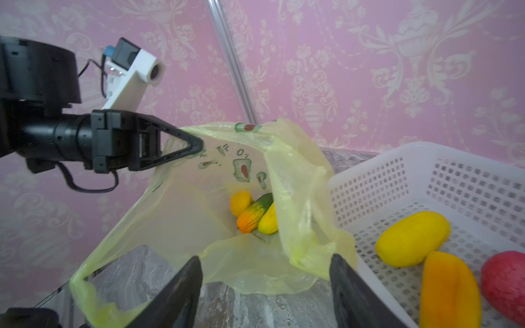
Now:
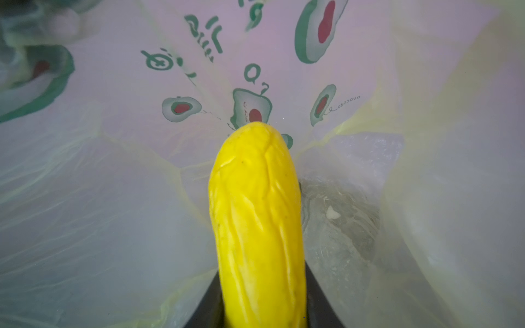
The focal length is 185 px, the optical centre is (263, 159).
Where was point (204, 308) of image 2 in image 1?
on the gripper
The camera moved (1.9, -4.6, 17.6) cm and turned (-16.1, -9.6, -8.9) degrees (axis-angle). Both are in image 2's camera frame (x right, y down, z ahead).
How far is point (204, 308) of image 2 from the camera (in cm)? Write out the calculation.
Same point in image 1: it moves with the camera, so can't triangulate
Depth by eye ≈ 6.6 cm
